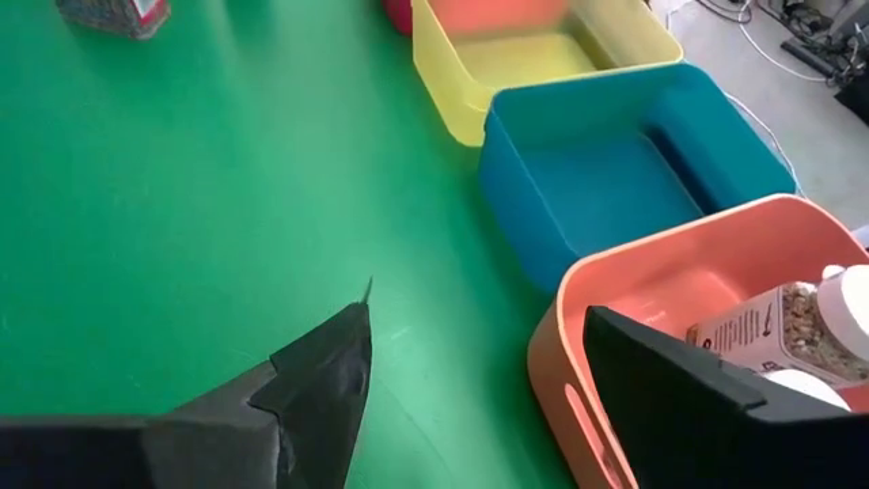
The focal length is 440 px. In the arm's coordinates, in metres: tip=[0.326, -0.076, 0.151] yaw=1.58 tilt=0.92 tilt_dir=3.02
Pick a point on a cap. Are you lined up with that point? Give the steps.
Cap: pixel (843, 291)
Where the gripper would land if lowered vertically: (412, 424)
Error right in the picture ≈ 0.178 m
Error up in the picture ≈ 0.044 m
Picture right, in the arm's axes = (cos(yaw), sin(yaw)) = (cos(1.58), sin(1.58)) = (-0.009, 1.000)
Picture up, in the arm's axes = (-sin(yaw), cos(yaw)) = (-1.000, -0.009)
Move = error right × picture right + error up × picture up = 0.178 × (-0.009, 1.000) + 0.044 × (-1.000, -0.009) = (-0.046, 0.178) m
New position = tip + move = (0.326, -0.076) + (-0.046, 0.178) = (0.280, 0.102) m
Distance to move = √((-0.046)² + 0.178²) = 0.184 m
Lined up (within 0.02 m)? 0.184 ≥ 0.02, so no
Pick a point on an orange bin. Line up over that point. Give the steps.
Orange bin: pixel (671, 279)
Where the gripper would land if lowered vertically: (412, 424)
Error right in the picture ≈ 0.176 m
Error up in the picture ≈ 0.098 m
Picture right, in the arm's axes = (cos(yaw), sin(yaw)) = (cos(1.58), sin(1.58)) = (-0.009, 1.000)
Picture up, in the arm's axes = (-sin(yaw), cos(yaw)) = (-1.000, -0.009)
Move = error right × picture right + error up × picture up = 0.176 × (-0.009, 1.000) + 0.098 × (-1.000, -0.009) = (-0.100, 0.175) m
New position = tip + move = (0.326, -0.076) + (-0.100, 0.175) = (0.226, 0.099) m
Distance to move = √((-0.100)² + 0.175²) = 0.202 m
Already lined up (within 0.02 m)? 0.202 ≥ 0.02, so no
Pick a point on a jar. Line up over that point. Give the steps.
Jar: pixel (797, 328)
Where the gripper would land if lowered vertically: (412, 424)
Error right in the picture ≈ 0.178 m
Error up in the picture ≈ 0.036 m
Picture right, in the arm's axes = (cos(yaw), sin(yaw)) = (cos(1.58), sin(1.58)) = (-0.009, 1.000)
Picture up, in the arm's axes = (-sin(yaw), cos(yaw)) = (-1.000, -0.009)
Move = error right × picture right + error up × picture up = 0.178 × (-0.009, 1.000) + 0.036 × (-1.000, -0.009) = (-0.038, 0.178) m
New position = tip + move = (0.326, -0.076) + (-0.038, 0.178) = (0.288, 0.102) m
Distance to move = √((-0.038)² + 0.178²) = 0.182 m
Already lined up (within 0.02 m)? 0.182 ≥ 0.02, so no
